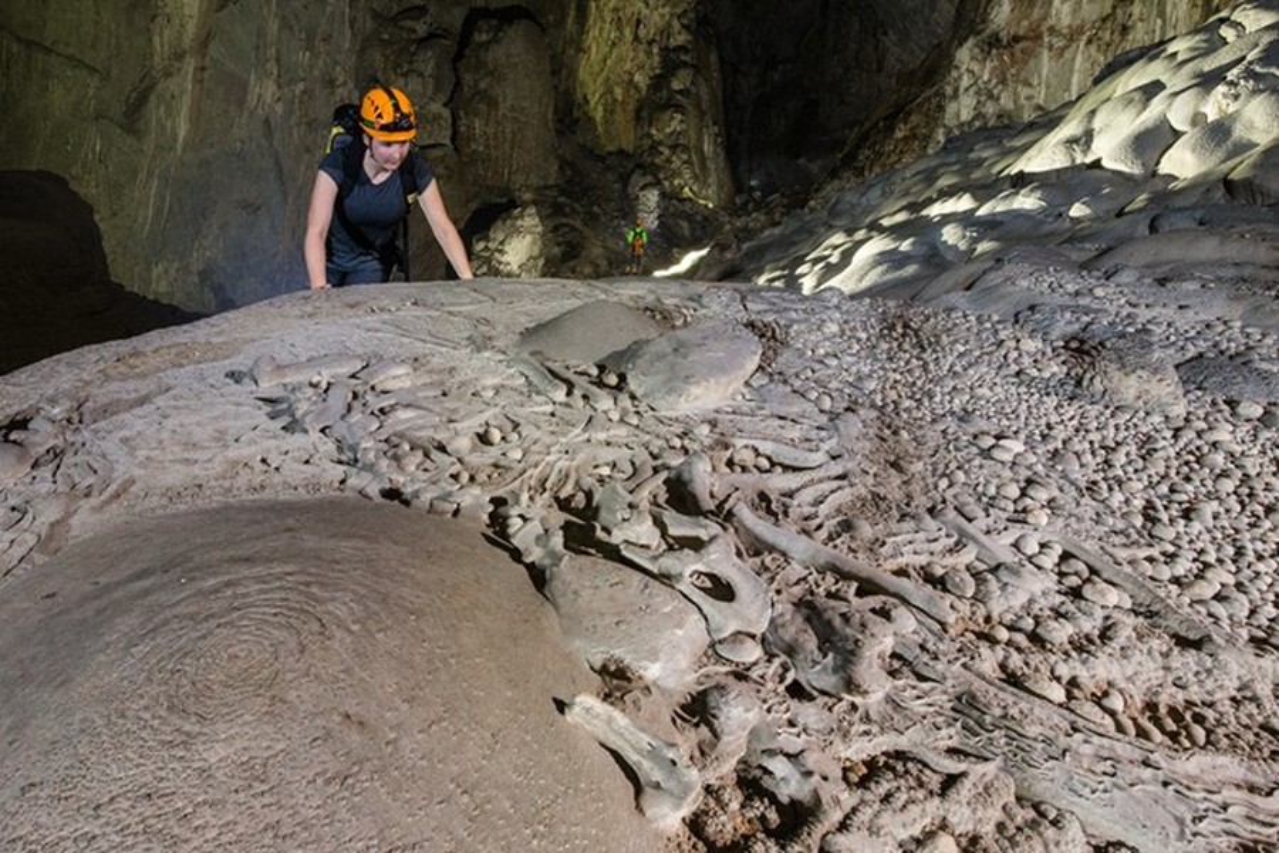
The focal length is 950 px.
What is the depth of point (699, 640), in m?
1.849
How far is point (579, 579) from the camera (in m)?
1.907
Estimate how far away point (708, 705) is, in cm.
175.7
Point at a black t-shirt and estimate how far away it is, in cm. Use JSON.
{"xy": [368, 205], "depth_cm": 347.8}
